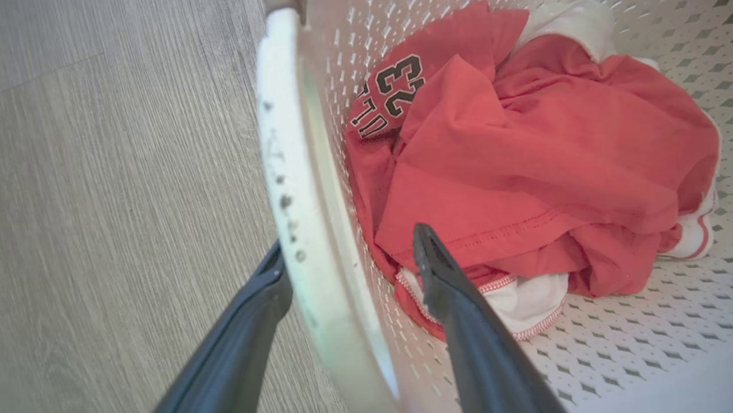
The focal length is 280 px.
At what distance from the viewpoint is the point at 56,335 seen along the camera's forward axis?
207 mm

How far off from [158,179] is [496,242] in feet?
0.80

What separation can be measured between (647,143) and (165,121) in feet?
1.08

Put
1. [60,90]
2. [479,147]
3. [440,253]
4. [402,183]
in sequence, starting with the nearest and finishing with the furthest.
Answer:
[440,253] < [479,147] < [402,183] < [60,90]

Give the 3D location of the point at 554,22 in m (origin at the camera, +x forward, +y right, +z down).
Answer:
(0.170, 0.119, -0.117)

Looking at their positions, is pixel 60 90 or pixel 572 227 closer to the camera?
pixel 572 227

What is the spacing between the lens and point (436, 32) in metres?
0.16

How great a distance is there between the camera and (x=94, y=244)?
210mm

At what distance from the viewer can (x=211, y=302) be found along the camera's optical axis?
216mm

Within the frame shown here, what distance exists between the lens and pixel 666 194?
0.15 metres

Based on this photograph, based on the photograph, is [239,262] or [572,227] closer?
[572,227]

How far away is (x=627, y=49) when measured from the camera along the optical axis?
192 mm

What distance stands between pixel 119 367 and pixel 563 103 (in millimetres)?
359

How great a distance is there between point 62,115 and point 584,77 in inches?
14.89

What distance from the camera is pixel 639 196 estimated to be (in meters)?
0.14

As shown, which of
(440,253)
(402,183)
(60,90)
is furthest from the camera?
(60,90)

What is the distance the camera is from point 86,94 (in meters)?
0.21

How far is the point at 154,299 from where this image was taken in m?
0.21

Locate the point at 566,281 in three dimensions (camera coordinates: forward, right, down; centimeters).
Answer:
(18.1, 12.9, 4.8)

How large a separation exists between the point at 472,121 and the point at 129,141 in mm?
248

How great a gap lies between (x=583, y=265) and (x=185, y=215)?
28.0 centimetres

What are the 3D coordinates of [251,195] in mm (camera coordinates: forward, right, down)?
(219, -90, -9)
